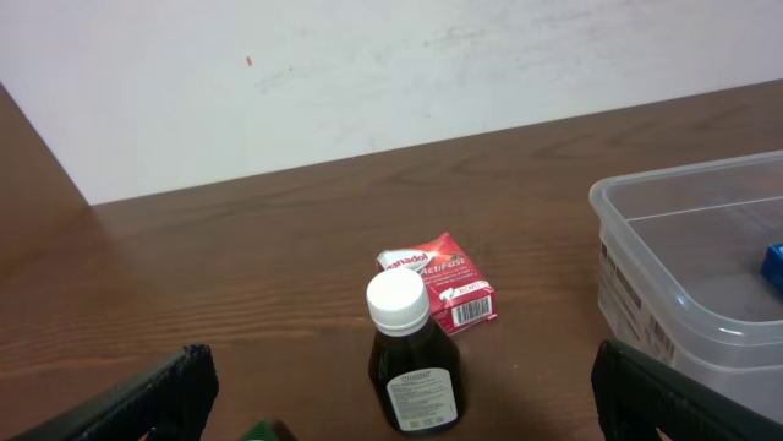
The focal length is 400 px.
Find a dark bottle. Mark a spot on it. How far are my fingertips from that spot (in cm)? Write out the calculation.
Where the fingertips would meet: pixel (390, 362), depth ≈ 9.5 cm
Dark bottle: pixel (414, 359), depth ≈ 20.6 cm
Forward = object depth - fingertip depth = 20.6 - 9.5 = 11.1 cm
Right of the fingertips ≈ 1.1 cm
Down from the fingertips ≈ 3.8 cm
Distance = √(forward² + right² + down²) = √(11.1² + 1.1² + 3.8²) = 11.8 cm
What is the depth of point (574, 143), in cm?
52.1
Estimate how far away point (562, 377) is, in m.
0.26
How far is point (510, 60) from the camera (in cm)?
54.1
